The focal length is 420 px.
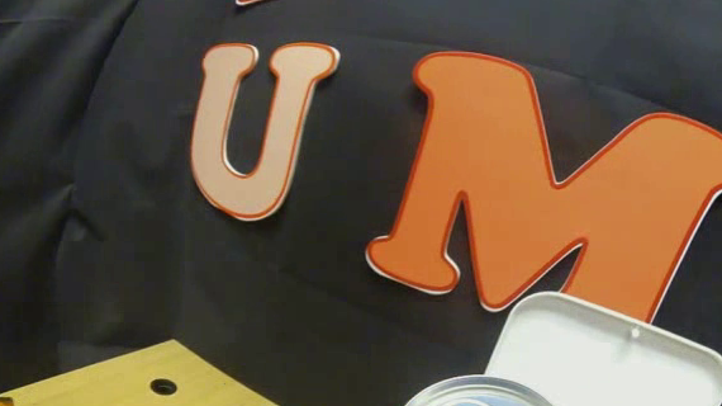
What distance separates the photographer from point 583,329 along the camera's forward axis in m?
0.232

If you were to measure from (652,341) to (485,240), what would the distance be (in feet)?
0.661

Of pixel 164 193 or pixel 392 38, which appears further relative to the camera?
pixel 164 193

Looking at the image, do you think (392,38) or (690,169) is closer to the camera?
(690,169)

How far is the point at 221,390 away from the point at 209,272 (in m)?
0.240

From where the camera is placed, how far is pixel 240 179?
559 millimetres

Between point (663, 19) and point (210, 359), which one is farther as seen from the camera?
point (210, 359)

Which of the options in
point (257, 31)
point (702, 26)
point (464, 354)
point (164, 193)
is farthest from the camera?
point (164, 193)

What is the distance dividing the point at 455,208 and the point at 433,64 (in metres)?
0.173

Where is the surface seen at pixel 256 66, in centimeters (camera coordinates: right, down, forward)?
(-15.7, -22.0, 53.6)

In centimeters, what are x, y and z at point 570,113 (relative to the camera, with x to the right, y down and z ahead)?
(18.4, -10.2, 33.5)

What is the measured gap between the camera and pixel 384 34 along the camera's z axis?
431mm

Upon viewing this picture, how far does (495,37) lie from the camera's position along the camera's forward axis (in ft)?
1.210

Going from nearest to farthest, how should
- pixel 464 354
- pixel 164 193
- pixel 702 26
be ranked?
pixel 702 26
pixel 464 354
pixel 164 193

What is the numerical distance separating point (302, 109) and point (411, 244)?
0.752 ft

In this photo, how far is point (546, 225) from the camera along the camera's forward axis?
35.0cm

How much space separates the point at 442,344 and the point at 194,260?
453 mm

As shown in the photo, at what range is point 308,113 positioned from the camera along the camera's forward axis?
0.486m

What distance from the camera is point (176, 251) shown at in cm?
68.4

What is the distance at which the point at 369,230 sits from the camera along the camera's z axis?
455mm

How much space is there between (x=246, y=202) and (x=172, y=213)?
0.205 meters

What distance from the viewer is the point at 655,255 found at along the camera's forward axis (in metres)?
0.299

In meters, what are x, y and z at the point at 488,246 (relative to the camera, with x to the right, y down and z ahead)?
(0.124, 0.047, 0.382)
